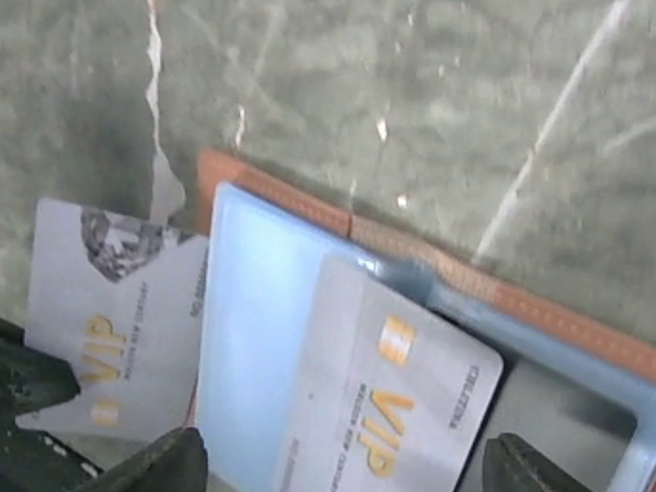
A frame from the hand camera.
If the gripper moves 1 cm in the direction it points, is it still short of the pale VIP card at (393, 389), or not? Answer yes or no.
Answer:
yes
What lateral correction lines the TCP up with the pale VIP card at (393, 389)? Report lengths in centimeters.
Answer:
right: 0.8 cm
